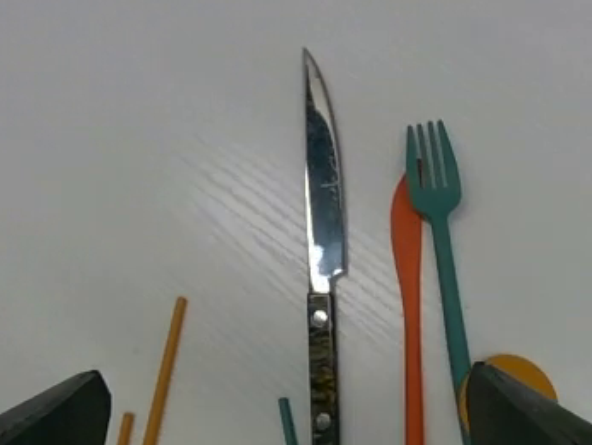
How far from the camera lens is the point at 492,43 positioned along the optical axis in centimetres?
32.0

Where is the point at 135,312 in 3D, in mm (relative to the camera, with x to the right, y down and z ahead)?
(-78, 44, 328)

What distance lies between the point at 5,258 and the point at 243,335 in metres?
0.14

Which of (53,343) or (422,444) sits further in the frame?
(53,343)

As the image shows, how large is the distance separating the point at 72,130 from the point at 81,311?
0.314 feet

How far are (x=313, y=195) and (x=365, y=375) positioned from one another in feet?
0.28

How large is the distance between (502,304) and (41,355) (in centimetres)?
22.3

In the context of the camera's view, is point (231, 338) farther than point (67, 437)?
Yes

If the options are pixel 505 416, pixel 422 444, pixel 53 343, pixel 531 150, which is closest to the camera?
pixel 505 416

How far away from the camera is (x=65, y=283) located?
1.115 ft

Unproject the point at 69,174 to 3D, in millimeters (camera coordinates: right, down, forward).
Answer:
(-117, -24, 354)

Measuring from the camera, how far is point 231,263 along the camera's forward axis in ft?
1.06

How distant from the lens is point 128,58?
14.28 inches

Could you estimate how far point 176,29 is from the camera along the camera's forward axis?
1.182ft

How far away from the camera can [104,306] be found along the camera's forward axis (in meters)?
0.33

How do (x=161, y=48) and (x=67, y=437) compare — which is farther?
(x=161, y=48)

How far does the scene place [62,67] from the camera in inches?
14.60

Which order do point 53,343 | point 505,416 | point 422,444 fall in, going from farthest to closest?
1. point 53,343
2. point 422,444
3. point 505,416

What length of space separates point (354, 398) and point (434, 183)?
0.10 m

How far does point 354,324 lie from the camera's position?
30.2 cm

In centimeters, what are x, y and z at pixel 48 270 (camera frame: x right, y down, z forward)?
(-12.6, 2.5, 34.4)

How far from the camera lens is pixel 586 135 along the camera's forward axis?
0.30 metres
